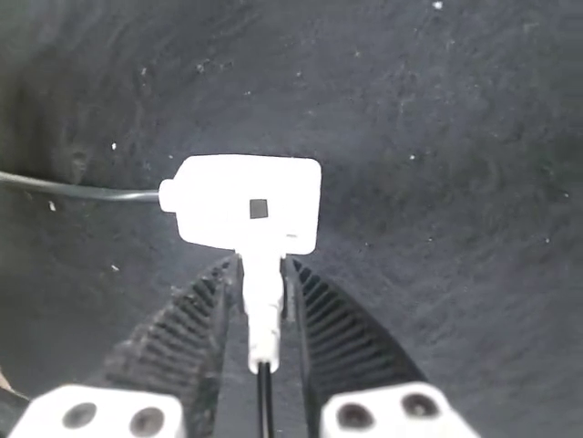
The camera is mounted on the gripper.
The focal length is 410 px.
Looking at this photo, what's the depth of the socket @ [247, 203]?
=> It's about 13.7 cm away.
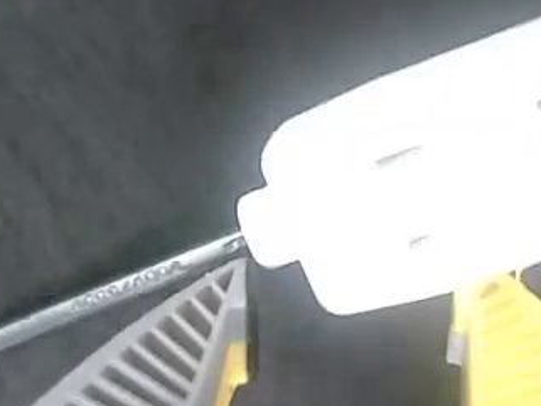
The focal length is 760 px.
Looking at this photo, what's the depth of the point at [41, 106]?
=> It's about 12.4 cm away.
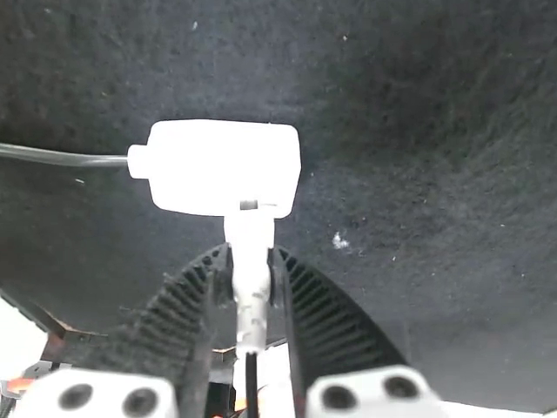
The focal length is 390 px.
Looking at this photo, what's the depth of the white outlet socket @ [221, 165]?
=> It's about 12.6 cm away.
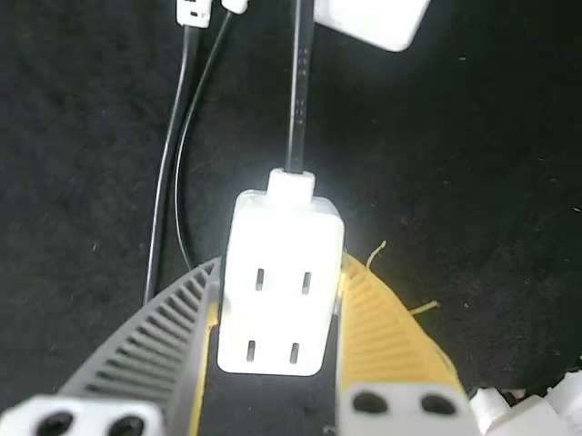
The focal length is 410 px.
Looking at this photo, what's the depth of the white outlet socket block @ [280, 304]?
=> It's about 11.5 cm away.
